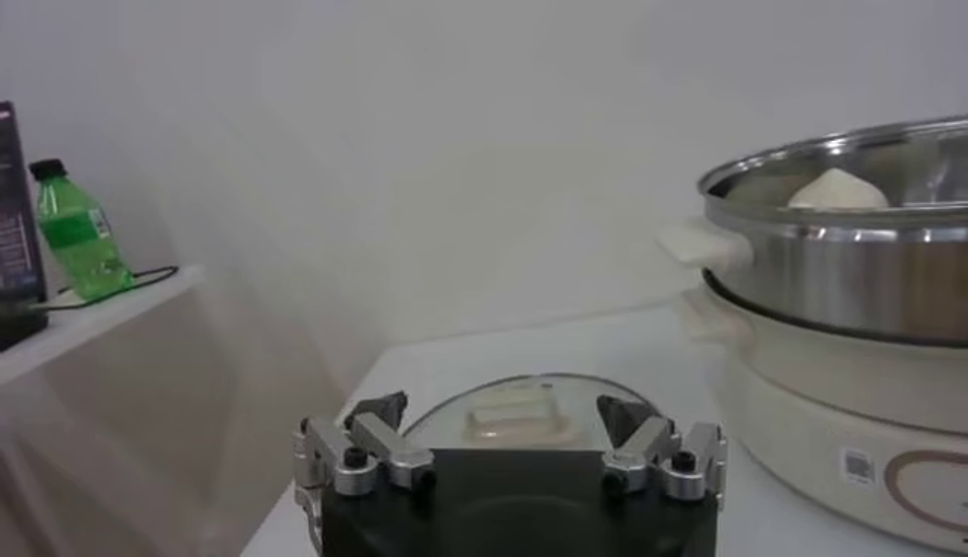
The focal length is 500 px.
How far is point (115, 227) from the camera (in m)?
0.810
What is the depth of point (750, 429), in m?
0.387
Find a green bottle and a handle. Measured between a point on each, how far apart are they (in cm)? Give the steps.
Green bottle: at (71, 221), depth ≈ 56.8 cm
Handle: at (701, 244), depth ≈ 34.3 cm
Gap in the image plane ≈ 62.8 cm
Depth gap = 56.8 − 34.3 = 22.5 cm
Total distance = √(gap in the image plane² + depth gap²) = √(62.8² + 22.5²) = 66.7 cm
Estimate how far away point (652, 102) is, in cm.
61.8
